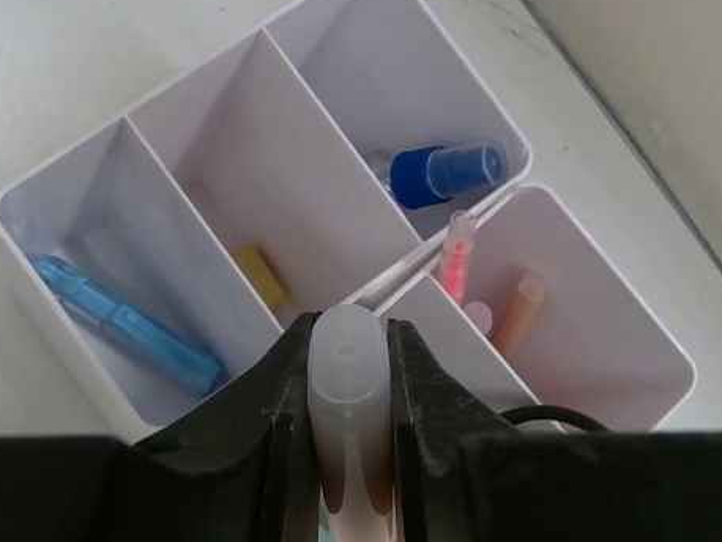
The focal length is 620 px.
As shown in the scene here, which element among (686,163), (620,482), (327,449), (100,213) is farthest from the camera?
(686,163)

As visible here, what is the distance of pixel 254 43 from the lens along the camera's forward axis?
0.701 feet

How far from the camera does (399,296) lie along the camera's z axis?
0.663 feet

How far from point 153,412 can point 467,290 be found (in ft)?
0.451

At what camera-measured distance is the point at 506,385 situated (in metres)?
0.208

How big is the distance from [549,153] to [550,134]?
16 millimetres

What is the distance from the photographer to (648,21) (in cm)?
43.6

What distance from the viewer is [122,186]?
229mm

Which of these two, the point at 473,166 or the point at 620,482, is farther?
the point at 473,166

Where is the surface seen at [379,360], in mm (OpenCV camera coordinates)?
(3, 16, 115)

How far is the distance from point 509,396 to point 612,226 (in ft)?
0.855

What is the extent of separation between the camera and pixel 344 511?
0.126 m

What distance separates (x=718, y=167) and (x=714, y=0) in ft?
0.395

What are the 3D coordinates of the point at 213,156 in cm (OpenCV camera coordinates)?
(-6.5, -5.1, 27.4)

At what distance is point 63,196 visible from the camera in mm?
223

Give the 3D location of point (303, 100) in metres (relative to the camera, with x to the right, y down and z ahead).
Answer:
(-0.020, -0.058, 0.211)

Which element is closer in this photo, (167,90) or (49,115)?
(167,90)

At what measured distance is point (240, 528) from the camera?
0.053m

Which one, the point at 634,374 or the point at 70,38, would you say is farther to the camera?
the point at 70,38

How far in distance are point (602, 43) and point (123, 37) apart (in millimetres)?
351

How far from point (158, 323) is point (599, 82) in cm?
40.2

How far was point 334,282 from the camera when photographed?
0.255m

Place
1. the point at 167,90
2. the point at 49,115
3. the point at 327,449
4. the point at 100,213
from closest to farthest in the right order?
1. the point at 327,449
2. the point at 167,90
3. the point at 100,213
4. the point at 49,115
